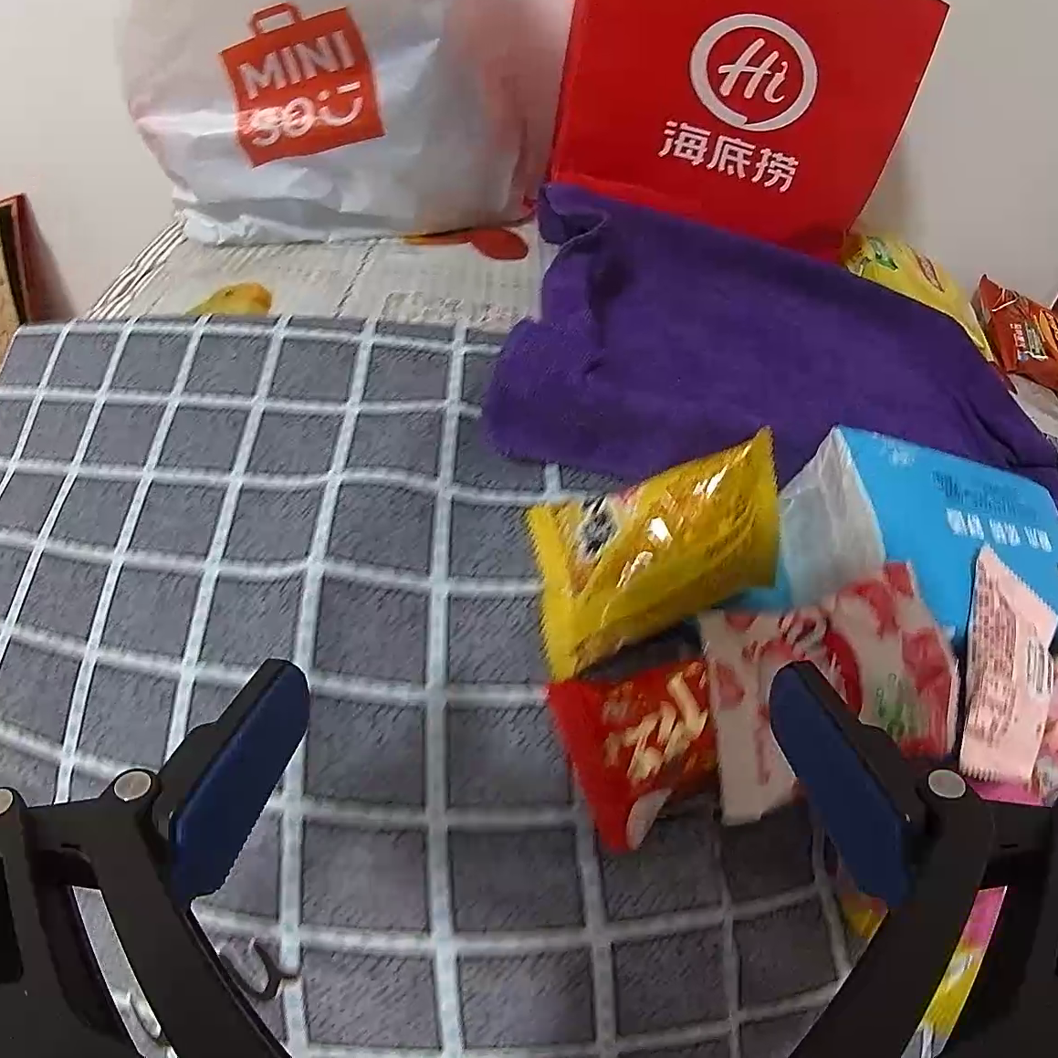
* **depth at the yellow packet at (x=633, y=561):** 16.4 centimeters
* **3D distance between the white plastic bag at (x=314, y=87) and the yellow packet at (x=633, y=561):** 30.2 centimeters
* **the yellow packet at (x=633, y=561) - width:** 4.4 centimeters
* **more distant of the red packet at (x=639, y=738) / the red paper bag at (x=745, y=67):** The red paper bag
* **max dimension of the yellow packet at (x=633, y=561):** 8.2 centimeters
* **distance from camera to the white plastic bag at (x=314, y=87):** 23.1 centimeters
